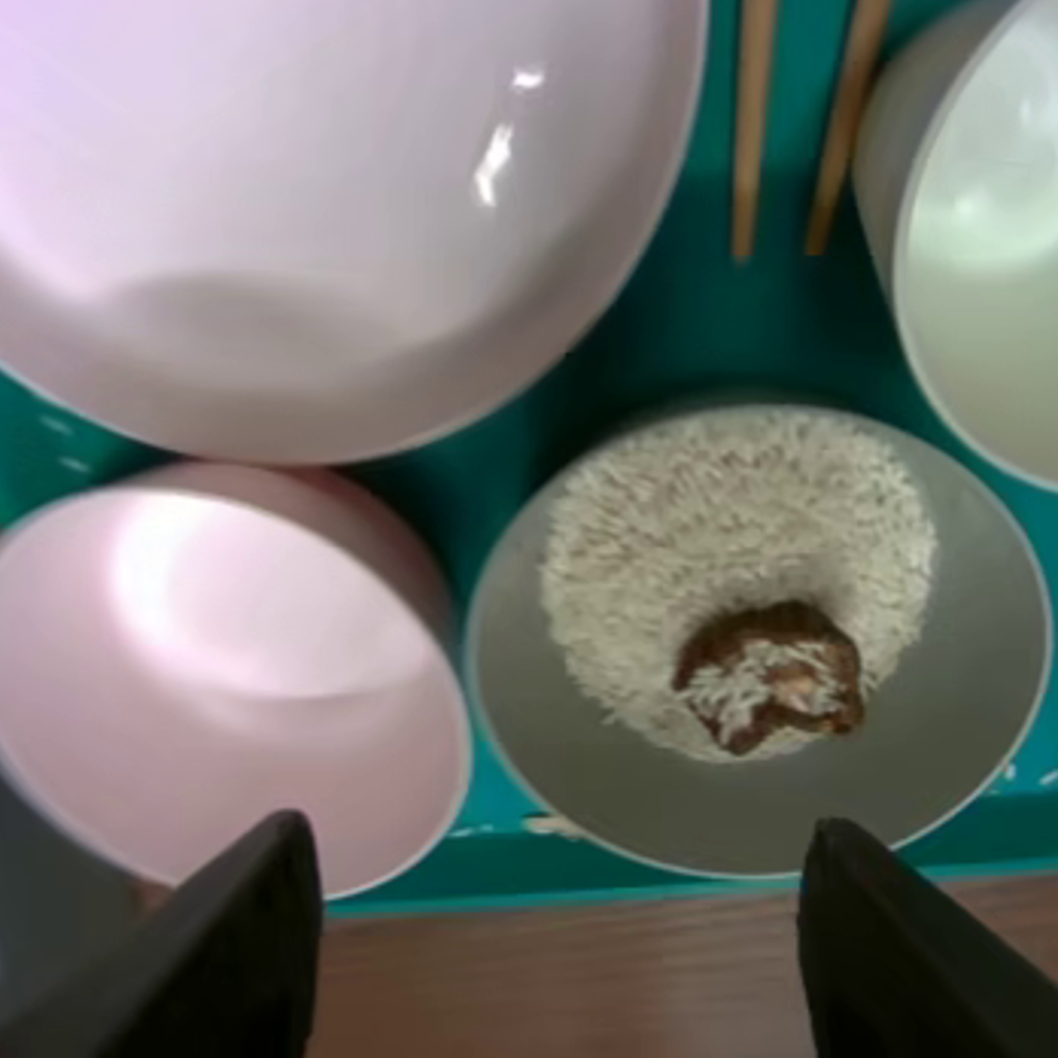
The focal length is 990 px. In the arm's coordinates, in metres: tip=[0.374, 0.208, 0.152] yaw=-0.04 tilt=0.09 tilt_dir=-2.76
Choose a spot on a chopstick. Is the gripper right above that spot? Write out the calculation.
Chopstick: pixel (864, 65)
Spot straight below the gripper: (611, 369)
Offset right in the picture ~ 0.047 m
Offset up in the picture ~ 0.065 m
Picture right, in the arm's axes = (cos(yaw), sin(yaw)) = (cos(-0.04), sin(-0.04)) = (0.999, -0.040)
Picture up, in the arm's axes = (-sin(yaw), cos(yaw)) = (0.040, 0.999)
Move = offset right * picture right + offset up * picture up = 0.047 * (0.999, -0.040) + 0.065 * (0.040, 0.999) = (0.050, 0.063) m
New position = tip + move = (0.374, 0.208) + (0.050, 0.063) = (0.424, 0.271) m
Length of the move = sqrt(0.050**2 + 0.063**2) = 0.080 m
Lined up (within 0.02 m)? 0.080 >= 0.02, so no
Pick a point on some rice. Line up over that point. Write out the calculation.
Rice: pixel (743, 509)
Spot straight below the gripper: (611, 369)
Offset right in the picture ~ 0.031 m
Offset up in the picture ~ -0.030 m
Picture right, in the arm's axes = (cos(yaw), sin(yaw)) = (cos(-0.04), sin(-0.04)) = (0.999, -0.040)
Picture up, in the arm's axes = (-sin(yaw), cos(yaw)) = (0.040, 0.999)
Move = offset right * picture right + offset up * picture up = 0.031 * (0.999, -0.040) + (-0.030) * (0.040, 0.999) = (0.030, -0.031) m
New position = tip + move = (0.374, 0.208) + (0.030, -0.031) = (0.404, 0.177) m
Length of the move = sqrt(0.030**2 + (-0.031)**2) = 0.043 m
Lined up to begin with (within 0.02 m)? 0.043 >= 0.02, so no
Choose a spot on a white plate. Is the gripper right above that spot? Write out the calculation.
White plate: pixel (266, 190)
Spot straight below the gripper: (611, 369)
Offset right in the picture ~ -0.078 m
Offset up in the picture ~ 0.038 m
Picture right, in the arm's axes = (cos(yaw), sin(yaw)) = (cos(-0.04), sin(-0.04)) = (0.999, -0.040)
Picture up, in the arm's axes = (-sin(yaw), cos(yaw)) = (0.040, 0.999)
Move = offset right * picture right + offset up * picture up = -0.078 * (0.999, -0.040) + 0.038 * (0.040, 0.999) = (-0.076, 0.041) m
New position = tip + move = (0.374, 0.208) + (-0.076, 0.041) = (0.298, 0.249) m
Length of the move = sqrt((-0.076)**2 + 0.041**2) = 0.086 m
Lined up (within 0.02 m)? 0.086 >= 0.02, so no
